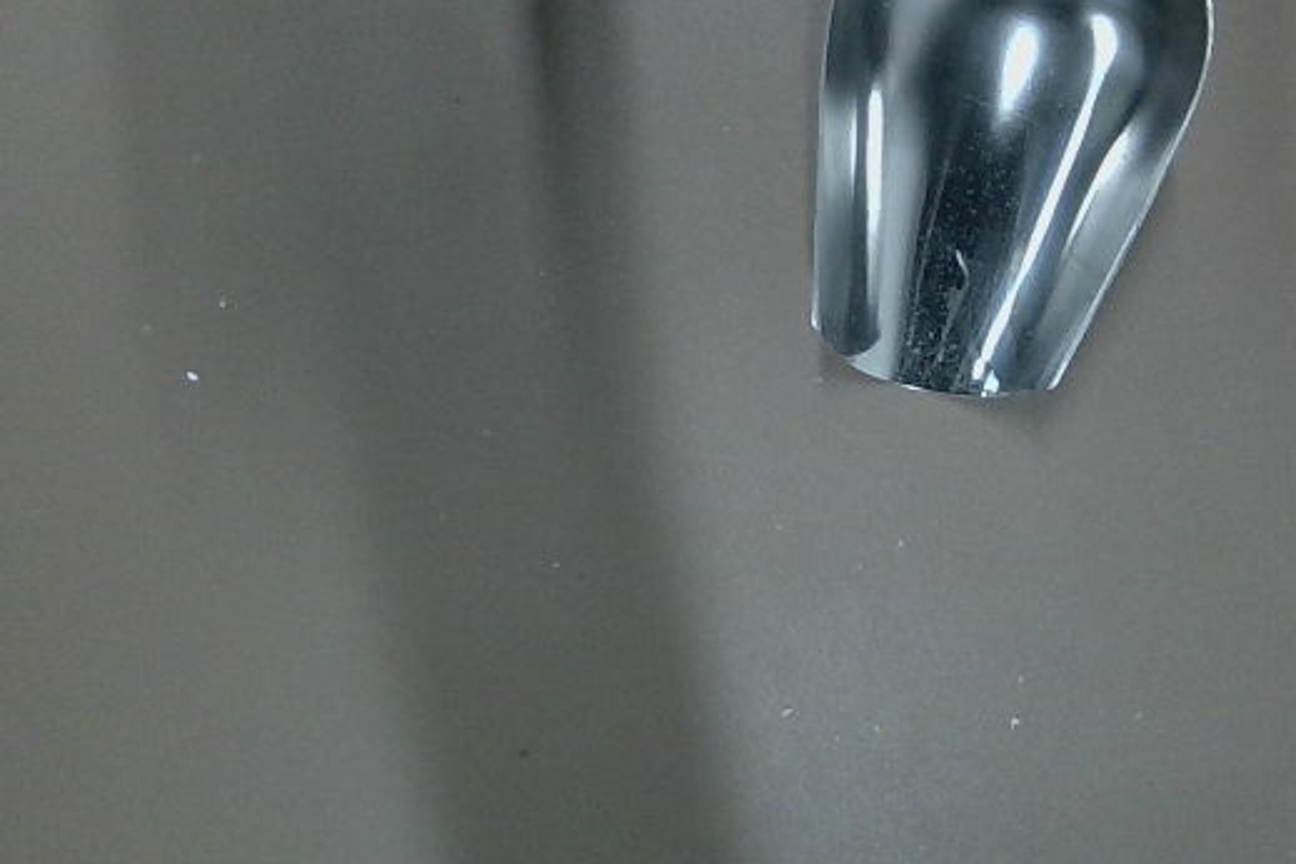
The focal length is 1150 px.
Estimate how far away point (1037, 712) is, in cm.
34.4
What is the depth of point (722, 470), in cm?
34.0
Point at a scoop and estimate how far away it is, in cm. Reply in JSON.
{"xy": [1017, 36], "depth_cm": 30.5}
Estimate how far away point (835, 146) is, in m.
0.32
